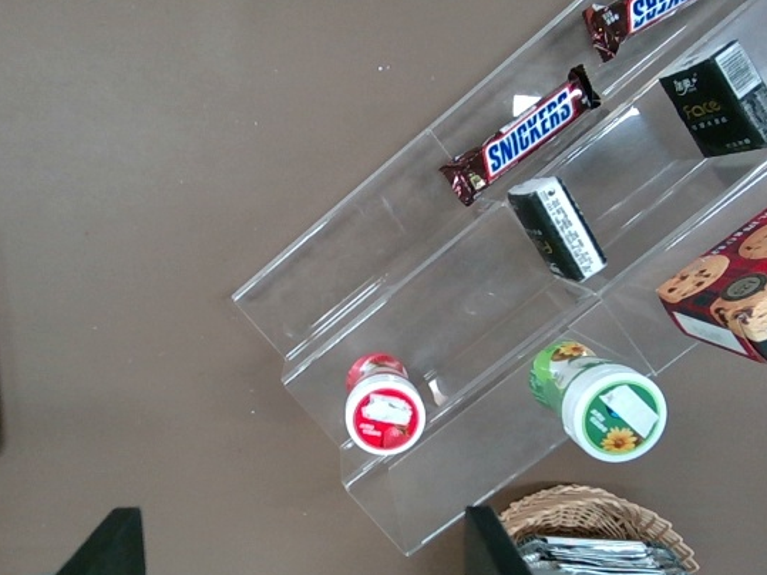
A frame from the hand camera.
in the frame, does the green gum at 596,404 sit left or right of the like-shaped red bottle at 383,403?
right
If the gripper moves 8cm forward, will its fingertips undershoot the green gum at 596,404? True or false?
true
